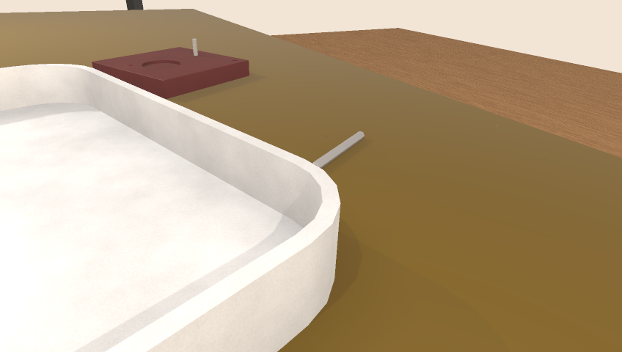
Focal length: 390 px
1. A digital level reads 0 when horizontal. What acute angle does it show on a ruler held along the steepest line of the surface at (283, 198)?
90 deg
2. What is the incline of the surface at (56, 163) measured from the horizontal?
0 deg
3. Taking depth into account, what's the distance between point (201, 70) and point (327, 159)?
22.6 centimetres
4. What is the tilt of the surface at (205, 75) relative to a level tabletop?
90 deg
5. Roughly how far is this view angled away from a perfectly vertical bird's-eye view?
62 deg
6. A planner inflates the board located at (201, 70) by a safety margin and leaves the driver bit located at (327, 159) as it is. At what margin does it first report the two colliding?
20.2 centimetres
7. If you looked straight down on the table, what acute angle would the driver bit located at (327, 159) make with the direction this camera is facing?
31 deg
